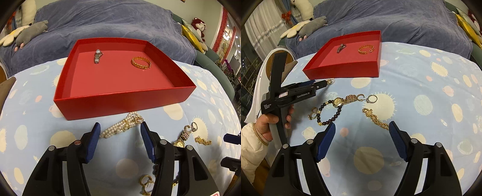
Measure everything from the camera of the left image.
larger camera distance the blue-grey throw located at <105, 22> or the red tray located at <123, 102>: blue-grey throw
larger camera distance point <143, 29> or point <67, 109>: point <143, 29>
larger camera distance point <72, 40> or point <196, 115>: point <72, 40>
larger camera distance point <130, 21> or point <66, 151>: point <130, 21>
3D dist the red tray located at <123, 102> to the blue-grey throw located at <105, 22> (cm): 98.0
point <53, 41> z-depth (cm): 44.1
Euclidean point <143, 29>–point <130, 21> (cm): 22.0
